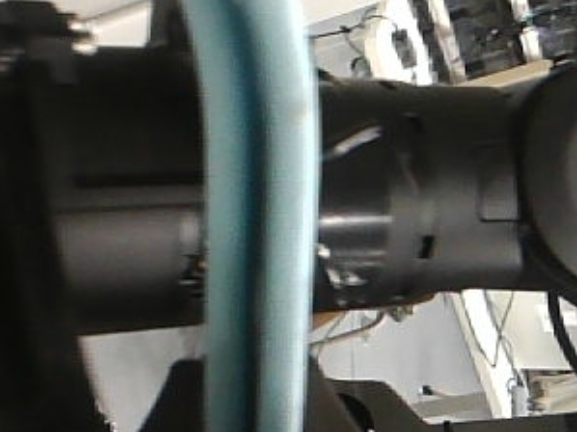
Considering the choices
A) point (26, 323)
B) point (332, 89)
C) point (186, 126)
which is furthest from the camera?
point (332, 89)

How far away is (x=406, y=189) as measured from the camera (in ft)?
0.734

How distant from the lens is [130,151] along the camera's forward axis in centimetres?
19.0

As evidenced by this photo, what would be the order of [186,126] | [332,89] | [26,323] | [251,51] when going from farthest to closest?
[332,89], [186,126], [26,323], [251,51]

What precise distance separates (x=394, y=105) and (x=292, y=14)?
0.485 ft

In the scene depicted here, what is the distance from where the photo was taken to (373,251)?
0.225 meters

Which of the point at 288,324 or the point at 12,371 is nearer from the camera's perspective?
the point at 288,324

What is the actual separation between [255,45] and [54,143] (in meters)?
0.105

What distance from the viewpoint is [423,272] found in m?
0.233

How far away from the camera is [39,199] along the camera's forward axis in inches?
7.08

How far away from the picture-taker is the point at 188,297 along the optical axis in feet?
0.667

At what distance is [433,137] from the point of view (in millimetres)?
230

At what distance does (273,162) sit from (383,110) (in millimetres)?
146

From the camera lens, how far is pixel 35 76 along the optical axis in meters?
0.189

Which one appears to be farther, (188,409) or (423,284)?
(423,284)

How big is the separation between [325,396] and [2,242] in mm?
95

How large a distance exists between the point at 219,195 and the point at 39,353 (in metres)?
0.093

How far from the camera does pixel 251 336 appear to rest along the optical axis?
9.2cm

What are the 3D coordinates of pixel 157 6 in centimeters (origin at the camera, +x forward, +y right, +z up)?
(21.1, -2.9, 4.7)

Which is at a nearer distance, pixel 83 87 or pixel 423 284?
pixel 83 87

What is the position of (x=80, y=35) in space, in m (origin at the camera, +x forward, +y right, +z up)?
(0.200, -0.044, 0.039)

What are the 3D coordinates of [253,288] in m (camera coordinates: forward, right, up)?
(0.090, -0.003, -0.007)

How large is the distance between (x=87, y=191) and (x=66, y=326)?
27mm
